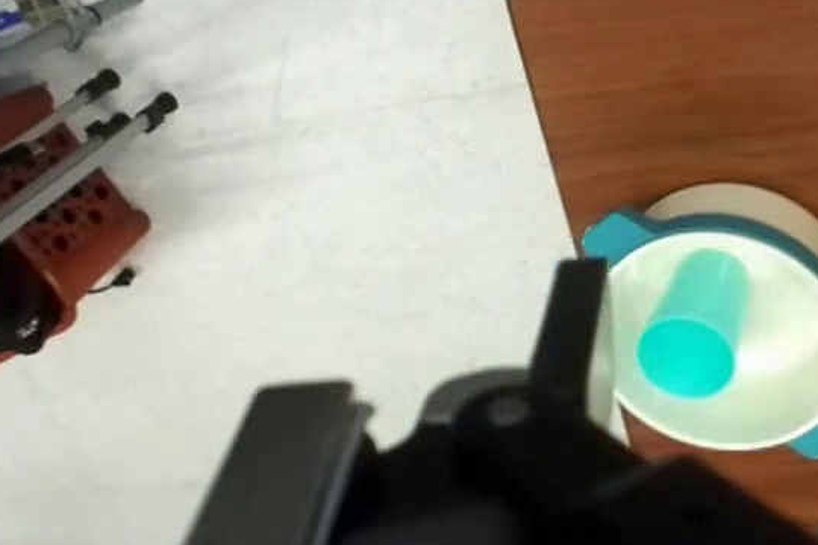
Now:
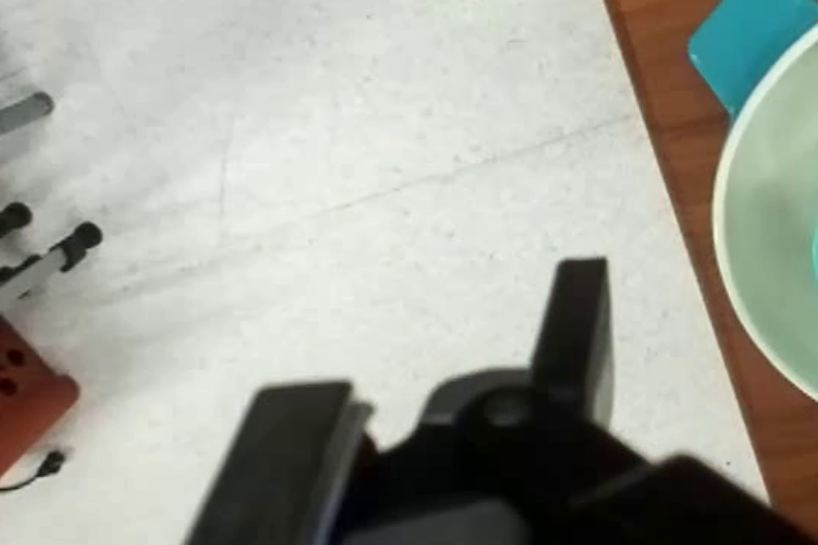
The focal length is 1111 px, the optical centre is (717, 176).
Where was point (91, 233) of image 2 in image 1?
[169, 102]
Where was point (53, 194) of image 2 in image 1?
[140, 66]
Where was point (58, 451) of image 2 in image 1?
[130, 268]
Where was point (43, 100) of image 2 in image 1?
out of view
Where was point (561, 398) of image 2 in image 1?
on the gripper
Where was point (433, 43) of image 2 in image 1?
out of view
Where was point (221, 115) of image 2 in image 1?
[284, 23]
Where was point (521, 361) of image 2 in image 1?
[513, 248]
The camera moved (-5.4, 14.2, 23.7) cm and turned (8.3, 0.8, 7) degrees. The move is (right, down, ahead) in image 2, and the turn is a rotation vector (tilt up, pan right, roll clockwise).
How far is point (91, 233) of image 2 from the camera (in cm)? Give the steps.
In image 1: (169, 102)
Lens distortion: small
With the camera's turn undone = (169, 102) rotated by (-8.3, -0.8, -7) degrees = (152, 332)
Disparity in y = 332 - 233 = 99 px
Pixels from centre = 332 - 176 = 156 px
Depth = (focal length * move down - pixels from centre * move ahead) / disparity = (1111 * 14.2 - 156 * 23.7) / 99 = (15776.2 - 3697.2) / 99 = 12079 / 99 = 122.0 cm
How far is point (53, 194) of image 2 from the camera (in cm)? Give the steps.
In image 1: (140, 66)
Lens distortion: small
With the camera's turn undone = (140, 66) rotated by (-8.3, -0.8, -7) degrees = (120, 299)
Disparity in y = 299 - 194 = 105 px
Pixels from centre = 299 - 176 = 123 px
Depth = (focal length * move down - pixels from centre * move ahead) / disparity = (1111 * 14.2 - 123 * 23.7) / 105 = (15776.2 - 2915.1) / 105 = 12861.1 / 105 = 122.5 cm
